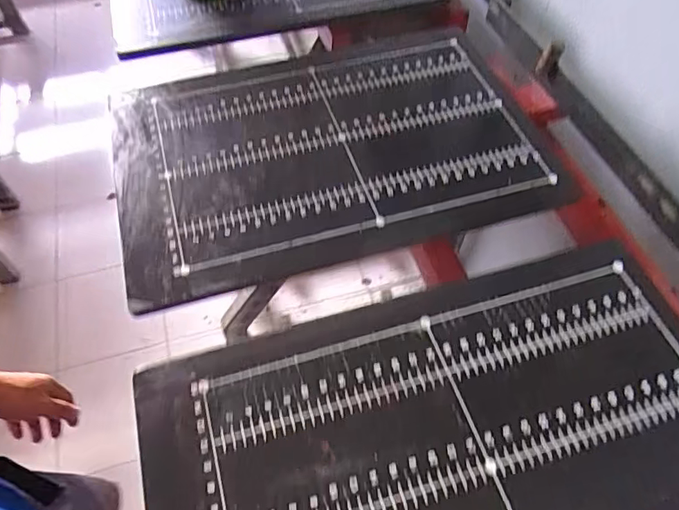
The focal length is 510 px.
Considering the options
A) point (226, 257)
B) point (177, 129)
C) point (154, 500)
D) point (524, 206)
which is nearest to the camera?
point (154, 500)

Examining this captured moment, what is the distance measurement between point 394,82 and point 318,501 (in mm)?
631

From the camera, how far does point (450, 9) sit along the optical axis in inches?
39.52

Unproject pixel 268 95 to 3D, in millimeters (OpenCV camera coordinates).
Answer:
(-113, -254, 815)

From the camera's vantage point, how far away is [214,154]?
0.743 metres

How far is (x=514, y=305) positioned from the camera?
0.600 m

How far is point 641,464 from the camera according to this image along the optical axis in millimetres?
499

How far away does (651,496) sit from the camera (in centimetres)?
48.1

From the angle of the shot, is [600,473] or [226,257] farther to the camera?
[226,257]

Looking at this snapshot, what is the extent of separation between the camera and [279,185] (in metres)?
0.715

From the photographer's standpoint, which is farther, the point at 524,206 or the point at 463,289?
the point at 524,206

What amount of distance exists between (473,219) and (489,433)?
0.292 metres

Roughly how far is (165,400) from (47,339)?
141.5 cm

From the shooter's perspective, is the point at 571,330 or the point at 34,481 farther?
the point at 571,330

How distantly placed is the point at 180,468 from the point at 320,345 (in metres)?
0.185

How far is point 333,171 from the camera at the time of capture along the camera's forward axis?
0.717m

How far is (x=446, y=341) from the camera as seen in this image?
1.865 ft

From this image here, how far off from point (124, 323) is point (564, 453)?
1.470m

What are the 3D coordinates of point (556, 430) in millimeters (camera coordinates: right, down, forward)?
(217, 175, 514)

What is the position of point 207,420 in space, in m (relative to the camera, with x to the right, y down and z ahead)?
(-0.134, 0.168, 0.516)

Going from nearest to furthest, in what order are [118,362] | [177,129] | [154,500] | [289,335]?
1. [154,500]
2. [289,335]
3. [177,129]
4. [118,362]

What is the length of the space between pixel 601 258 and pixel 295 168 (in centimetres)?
41.9

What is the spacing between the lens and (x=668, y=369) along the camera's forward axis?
0.553 meters
